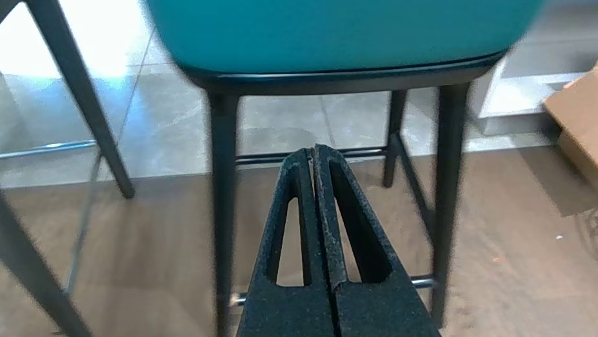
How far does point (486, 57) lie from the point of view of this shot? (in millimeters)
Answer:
404 mm
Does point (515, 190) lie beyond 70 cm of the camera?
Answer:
Yes
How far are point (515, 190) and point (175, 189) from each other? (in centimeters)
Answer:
83.5 cm
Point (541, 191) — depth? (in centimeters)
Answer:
102.7 cm
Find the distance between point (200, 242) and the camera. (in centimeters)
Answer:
91.4 cm
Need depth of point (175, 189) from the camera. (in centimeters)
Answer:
103.0 cm
